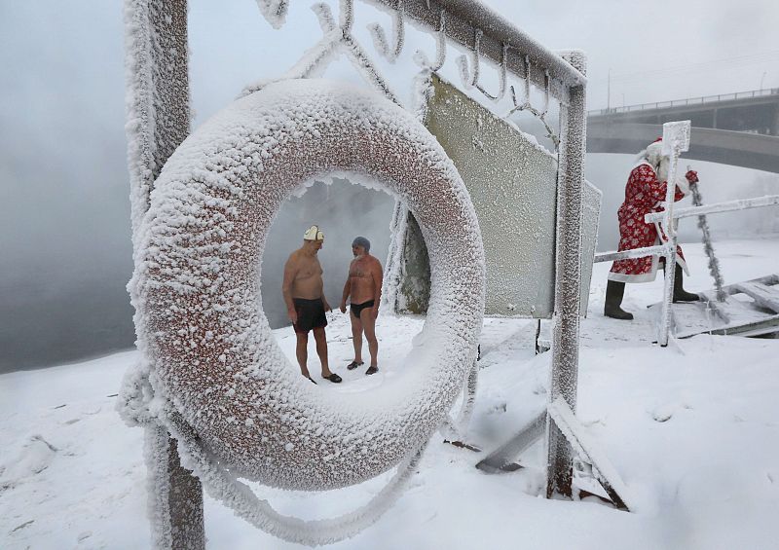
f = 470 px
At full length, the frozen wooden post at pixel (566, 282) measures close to 1.86 m.
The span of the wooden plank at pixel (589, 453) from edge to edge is 0.08 m.
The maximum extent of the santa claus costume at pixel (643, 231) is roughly 1.59 m.
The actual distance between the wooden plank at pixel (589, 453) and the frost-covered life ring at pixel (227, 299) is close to 1.51 m.
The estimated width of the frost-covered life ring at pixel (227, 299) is 0.73 m.
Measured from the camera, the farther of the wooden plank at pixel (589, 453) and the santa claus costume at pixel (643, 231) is the santa claus costume.
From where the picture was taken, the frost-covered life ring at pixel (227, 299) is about 0.93 m away.
